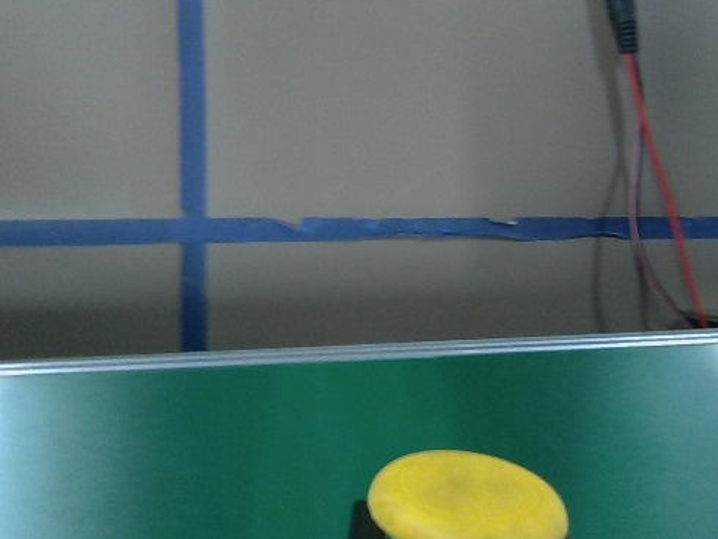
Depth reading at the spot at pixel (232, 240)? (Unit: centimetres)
28.3 centimetres
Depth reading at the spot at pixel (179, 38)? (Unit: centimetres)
27.9 centimetres
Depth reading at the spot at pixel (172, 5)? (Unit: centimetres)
27.9 centimetres
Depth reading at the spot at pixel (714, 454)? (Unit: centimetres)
22.6 centimetres
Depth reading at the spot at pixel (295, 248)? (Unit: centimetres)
28.6 centimetres
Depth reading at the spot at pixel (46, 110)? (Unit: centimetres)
27.5 centimetres
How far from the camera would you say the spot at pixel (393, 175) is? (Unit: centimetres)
28.9 centimetres
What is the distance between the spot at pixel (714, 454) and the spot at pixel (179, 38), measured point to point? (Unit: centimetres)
25.4 centimetres
